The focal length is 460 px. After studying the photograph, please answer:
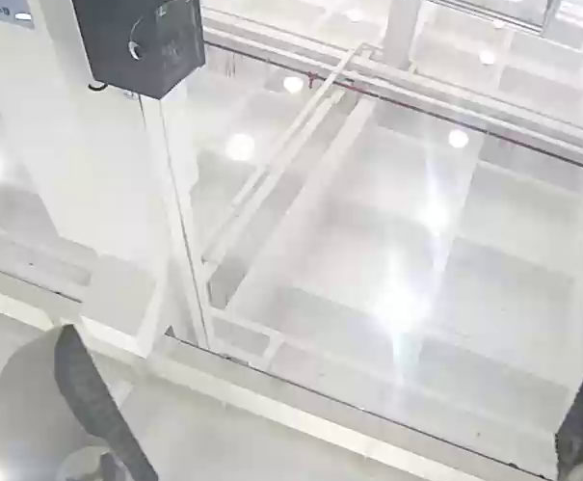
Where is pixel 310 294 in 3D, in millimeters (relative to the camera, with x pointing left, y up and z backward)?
(-124, -350, -3054)

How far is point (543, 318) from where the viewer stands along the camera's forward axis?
110.48 inches

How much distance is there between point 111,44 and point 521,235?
294.2 cm

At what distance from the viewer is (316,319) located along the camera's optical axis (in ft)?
9.514

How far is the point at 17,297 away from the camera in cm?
266.4

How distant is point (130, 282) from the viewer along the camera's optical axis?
236.1cm

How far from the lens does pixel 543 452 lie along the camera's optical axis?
2055mm

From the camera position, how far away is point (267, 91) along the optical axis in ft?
14.672

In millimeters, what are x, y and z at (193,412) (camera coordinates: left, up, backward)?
(583, -989, -2642)

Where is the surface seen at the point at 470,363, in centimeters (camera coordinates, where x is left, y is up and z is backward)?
(-107.4, -72.2, -260.2)

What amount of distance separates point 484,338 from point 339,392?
3.386 ft

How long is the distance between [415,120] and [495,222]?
1311mm

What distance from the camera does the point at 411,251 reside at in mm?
3234

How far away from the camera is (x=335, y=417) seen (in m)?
2.214

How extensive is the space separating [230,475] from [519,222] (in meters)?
2.765

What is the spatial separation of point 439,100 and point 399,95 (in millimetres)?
364

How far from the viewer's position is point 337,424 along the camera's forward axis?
2211 mm
